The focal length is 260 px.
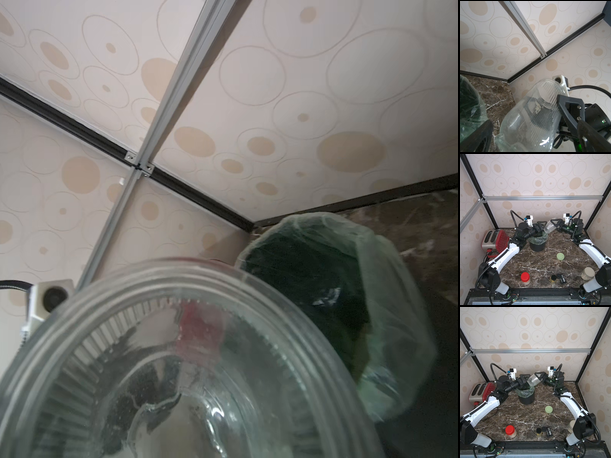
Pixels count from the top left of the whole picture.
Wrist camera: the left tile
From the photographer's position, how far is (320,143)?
516mm

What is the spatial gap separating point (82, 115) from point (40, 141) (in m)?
0.14

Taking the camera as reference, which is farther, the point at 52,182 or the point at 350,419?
the point at 52,182

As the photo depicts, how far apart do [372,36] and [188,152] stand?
1.375 feet

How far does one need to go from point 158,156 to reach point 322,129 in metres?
0.43

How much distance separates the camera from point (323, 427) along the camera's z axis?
77 millimetres

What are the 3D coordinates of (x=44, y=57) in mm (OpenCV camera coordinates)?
(-385, -335, 467)

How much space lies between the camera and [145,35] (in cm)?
38.2

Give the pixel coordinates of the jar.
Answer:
(188,377)

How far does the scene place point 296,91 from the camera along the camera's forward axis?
42.7cm

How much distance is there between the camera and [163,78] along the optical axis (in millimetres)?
450

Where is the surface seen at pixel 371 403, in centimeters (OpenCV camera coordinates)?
(7.8, 9.3, 16.6)

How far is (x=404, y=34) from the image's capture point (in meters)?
0.33

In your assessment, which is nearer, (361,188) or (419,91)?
(419,91)

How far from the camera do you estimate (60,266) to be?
2.029 ft

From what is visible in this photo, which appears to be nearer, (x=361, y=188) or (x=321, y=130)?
(x=321, y=130)

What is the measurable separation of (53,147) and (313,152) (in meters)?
0.66

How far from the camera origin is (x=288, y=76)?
16.03 inches
